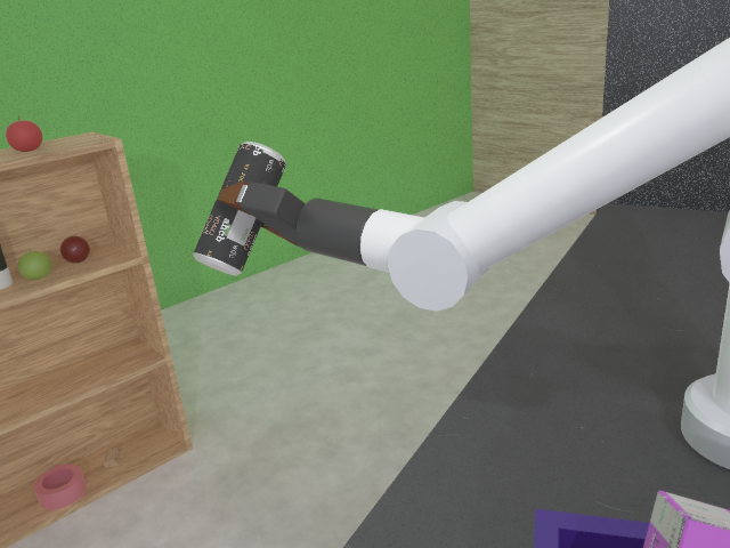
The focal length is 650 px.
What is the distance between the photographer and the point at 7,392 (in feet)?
5.262

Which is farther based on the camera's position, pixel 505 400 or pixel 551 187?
pixel 505 400

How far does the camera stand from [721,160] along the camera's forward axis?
3.073 feet

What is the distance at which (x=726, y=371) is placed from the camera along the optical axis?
47.0 centimetres

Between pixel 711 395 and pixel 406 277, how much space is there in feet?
0.824

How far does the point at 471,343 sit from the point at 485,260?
1.762m

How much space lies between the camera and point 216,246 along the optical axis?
646 mm

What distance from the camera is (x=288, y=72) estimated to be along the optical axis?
2826 millimetres

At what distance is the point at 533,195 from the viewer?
1.533 ft

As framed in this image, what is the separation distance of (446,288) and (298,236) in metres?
0.165

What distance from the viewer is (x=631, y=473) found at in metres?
0.476

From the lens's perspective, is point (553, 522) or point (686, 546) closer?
point (686, 546)

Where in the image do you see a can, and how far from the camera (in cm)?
(230, 223), 65.0 cm

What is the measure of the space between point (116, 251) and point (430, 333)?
113.4cm

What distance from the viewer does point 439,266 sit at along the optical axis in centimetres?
50.9

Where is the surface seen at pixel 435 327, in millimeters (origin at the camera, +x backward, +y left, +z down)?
(-2362, -257, 194)

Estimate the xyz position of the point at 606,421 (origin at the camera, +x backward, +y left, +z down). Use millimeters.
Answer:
(-533, -199, 122)

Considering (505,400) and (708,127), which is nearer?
(708,127)
